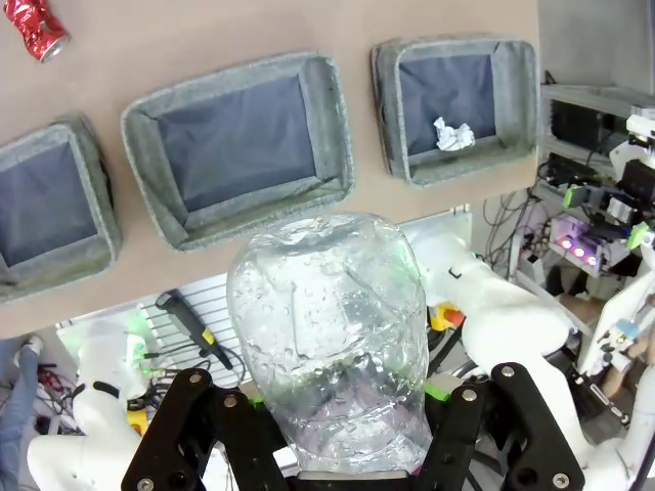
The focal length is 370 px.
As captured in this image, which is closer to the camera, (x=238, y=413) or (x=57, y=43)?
(x=238, y=413)

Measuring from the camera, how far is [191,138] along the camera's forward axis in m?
0.49

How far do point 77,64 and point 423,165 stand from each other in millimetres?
575

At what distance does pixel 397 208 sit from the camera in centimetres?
66.3

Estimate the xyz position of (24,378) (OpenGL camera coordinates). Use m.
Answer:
(-1.428, -0.593, -1.223)

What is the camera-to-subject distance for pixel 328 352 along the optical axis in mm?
105

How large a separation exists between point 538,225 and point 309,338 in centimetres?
243.2

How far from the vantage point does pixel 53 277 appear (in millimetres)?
468

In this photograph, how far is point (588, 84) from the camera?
5.651ft

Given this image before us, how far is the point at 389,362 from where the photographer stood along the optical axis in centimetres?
10.8

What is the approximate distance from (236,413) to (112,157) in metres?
0.50

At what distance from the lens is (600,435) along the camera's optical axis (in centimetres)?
224.4

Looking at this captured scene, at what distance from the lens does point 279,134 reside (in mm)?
531

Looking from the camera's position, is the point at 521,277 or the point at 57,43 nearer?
the point at 57,43

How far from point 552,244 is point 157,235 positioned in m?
2.46

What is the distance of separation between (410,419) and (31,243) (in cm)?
63.2

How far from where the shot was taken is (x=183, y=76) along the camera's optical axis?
0.45m

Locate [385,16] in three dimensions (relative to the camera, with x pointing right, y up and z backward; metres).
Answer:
(0.085, 0.366, -0.494)

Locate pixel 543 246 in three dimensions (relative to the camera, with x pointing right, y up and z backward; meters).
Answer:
(1.431, 0.038, -2.211)

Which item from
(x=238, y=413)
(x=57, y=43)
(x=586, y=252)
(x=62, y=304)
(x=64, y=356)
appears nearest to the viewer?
(x=238, y=413)

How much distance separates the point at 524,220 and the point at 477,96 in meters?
1.73

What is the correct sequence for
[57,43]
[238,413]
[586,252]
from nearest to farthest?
[238,413] < [57,43] < [586,252]

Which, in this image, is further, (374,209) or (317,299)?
(374,209)
